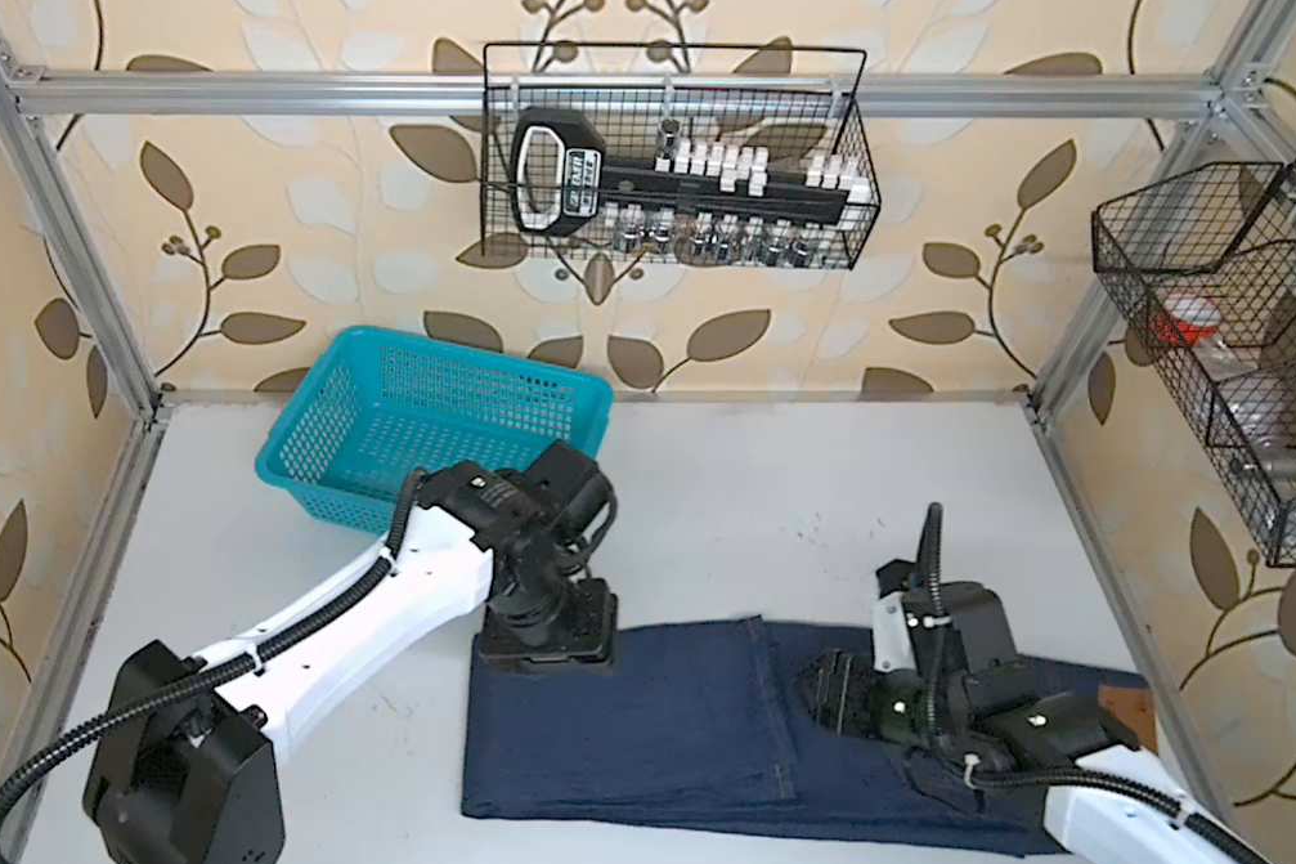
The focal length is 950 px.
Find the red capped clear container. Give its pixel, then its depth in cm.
(1189, 318), 82.5 cm
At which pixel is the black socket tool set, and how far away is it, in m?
(677, 197), 0.860 m
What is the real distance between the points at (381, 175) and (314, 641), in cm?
66.6
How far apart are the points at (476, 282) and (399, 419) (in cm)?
21.0
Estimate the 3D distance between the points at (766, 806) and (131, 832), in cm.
58.2
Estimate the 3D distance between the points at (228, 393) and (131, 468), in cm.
15.5
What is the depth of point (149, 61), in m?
0.93
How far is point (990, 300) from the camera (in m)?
1.15
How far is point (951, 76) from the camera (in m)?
0.93
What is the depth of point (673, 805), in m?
0.88
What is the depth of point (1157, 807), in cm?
52.8
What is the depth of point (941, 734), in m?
0.64
